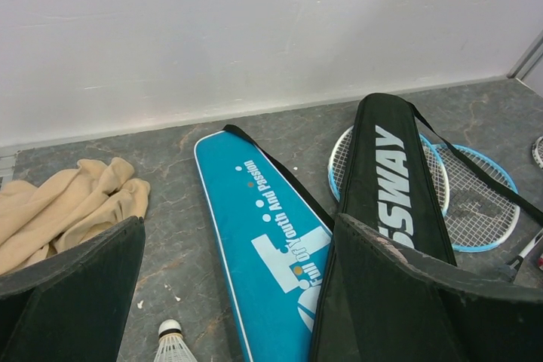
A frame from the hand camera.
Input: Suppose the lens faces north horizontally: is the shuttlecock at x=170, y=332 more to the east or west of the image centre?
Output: west
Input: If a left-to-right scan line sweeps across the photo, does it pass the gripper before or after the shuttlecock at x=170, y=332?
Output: after
